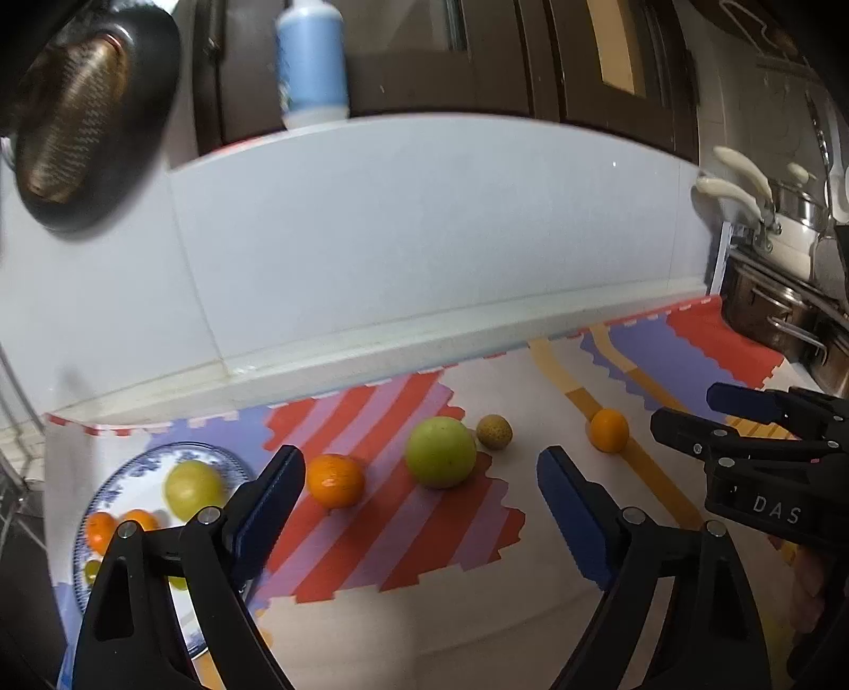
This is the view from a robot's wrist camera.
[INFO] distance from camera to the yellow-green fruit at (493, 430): 234 millimeters
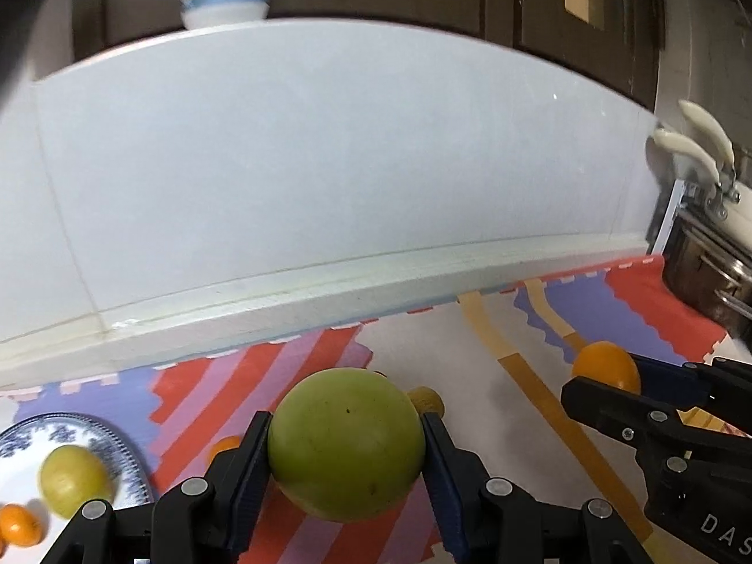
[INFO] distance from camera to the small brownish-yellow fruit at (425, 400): 223 millimeters
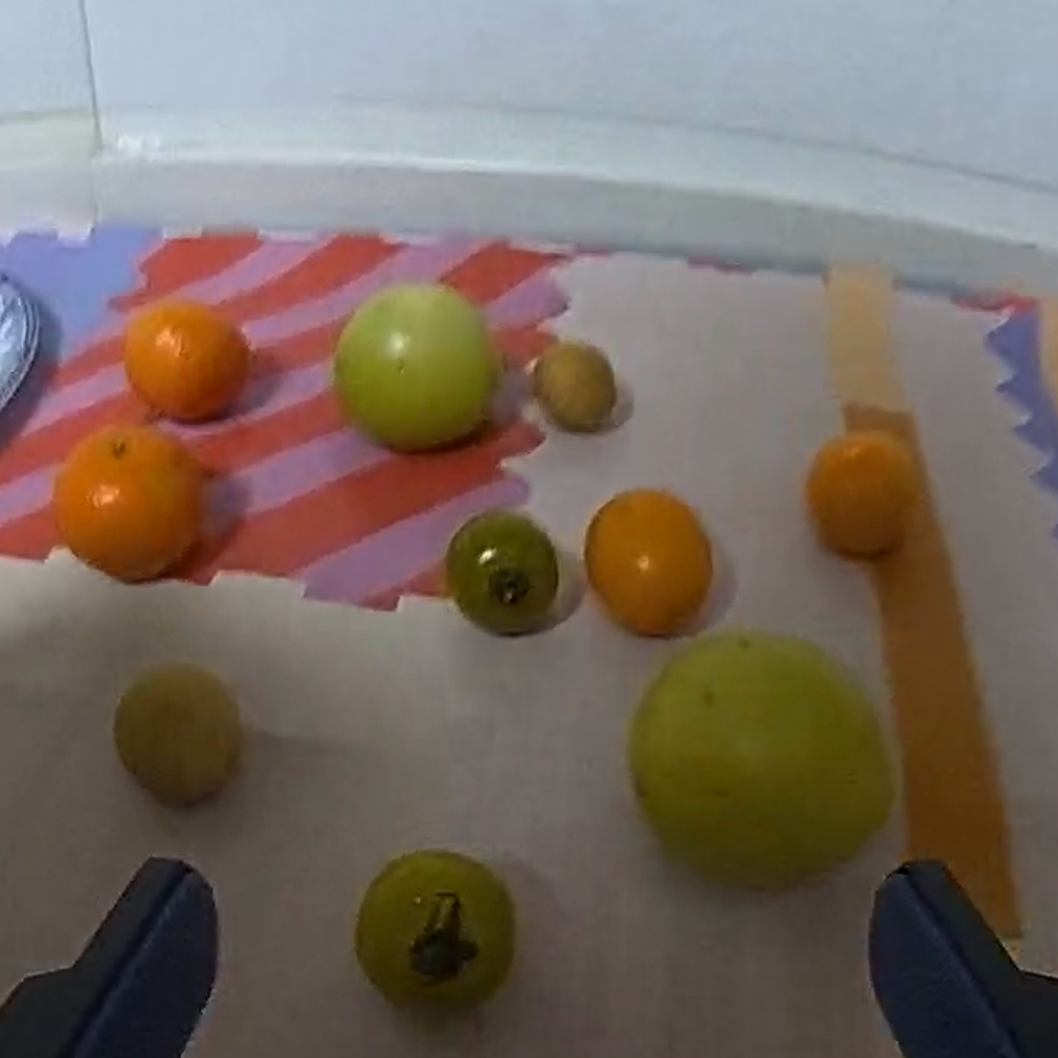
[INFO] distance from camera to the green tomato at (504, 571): 239 millimeters
